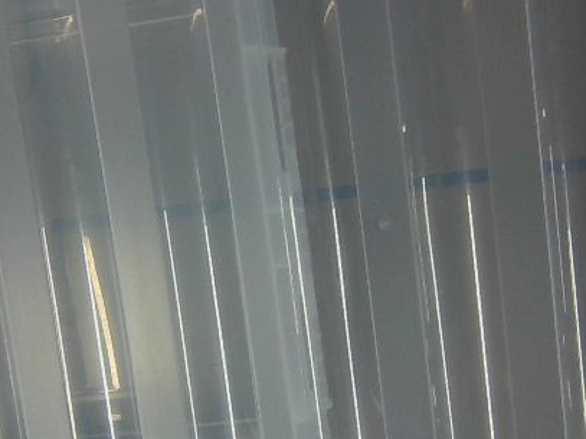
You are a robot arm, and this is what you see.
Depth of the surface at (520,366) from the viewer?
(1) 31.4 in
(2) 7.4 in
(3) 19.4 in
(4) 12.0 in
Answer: 3
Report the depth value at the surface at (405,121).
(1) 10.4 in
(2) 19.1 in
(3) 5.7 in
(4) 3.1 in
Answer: 2
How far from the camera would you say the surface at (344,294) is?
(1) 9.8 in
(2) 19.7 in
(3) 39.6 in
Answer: 2
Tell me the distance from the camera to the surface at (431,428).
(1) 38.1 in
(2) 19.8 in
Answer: 2
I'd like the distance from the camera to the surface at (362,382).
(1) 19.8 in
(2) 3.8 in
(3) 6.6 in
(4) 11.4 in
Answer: 1
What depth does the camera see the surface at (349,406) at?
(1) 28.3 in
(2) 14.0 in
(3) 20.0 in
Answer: 3
